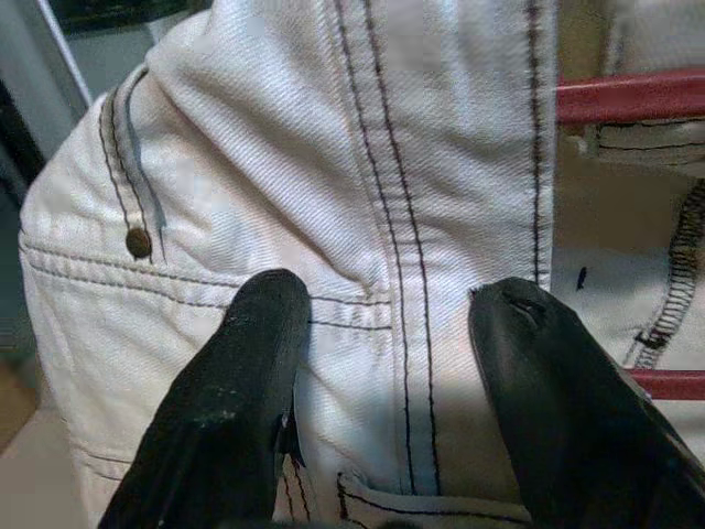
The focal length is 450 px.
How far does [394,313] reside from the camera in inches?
4.20

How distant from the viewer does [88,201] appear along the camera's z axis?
0.127m

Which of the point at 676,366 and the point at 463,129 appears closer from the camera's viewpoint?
the point at 463,129

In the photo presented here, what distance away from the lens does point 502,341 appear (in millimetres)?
92

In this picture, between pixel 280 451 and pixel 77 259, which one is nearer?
pixel 280 451

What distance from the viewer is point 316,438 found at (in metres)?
0.107

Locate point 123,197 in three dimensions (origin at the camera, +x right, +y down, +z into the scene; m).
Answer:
(-0.063, -0.018, 0.119)

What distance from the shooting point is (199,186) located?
0.122 metres

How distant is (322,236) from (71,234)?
0.255 ft

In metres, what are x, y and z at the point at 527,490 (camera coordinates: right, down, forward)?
(0.031, 0.041, 0.082)

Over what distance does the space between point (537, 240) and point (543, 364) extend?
0.090 feet

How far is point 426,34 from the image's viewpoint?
77 millimetres

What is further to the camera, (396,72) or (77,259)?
(77,259)

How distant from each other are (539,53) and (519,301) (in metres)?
0.048

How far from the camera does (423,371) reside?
0.332 ft

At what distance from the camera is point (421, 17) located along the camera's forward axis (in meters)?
0.075

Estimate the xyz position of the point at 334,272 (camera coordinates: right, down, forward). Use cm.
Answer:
(-0.6, 0.2, 11.3)

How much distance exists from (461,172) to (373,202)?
0.020m

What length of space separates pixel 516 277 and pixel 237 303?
60 mm

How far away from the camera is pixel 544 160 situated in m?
0.091

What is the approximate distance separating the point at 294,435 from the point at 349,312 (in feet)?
0.107
